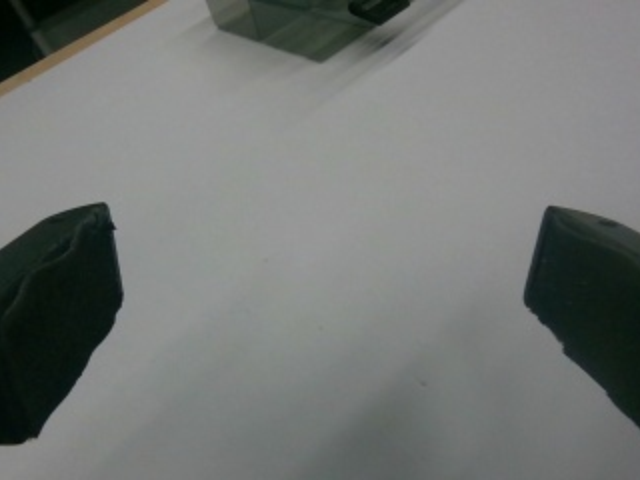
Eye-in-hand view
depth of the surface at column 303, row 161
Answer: 0.214 m
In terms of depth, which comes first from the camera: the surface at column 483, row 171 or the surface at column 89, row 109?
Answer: the surface at column 483, row 171
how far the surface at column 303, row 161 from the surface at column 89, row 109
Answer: 0.186 m
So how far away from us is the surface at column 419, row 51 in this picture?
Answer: 0.259 m
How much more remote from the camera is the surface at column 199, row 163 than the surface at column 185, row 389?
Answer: 0.083 m
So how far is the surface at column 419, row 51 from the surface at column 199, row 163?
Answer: 0.145 m
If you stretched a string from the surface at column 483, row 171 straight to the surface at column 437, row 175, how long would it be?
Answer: 0.019 m
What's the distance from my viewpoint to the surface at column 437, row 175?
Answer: 0.191 m
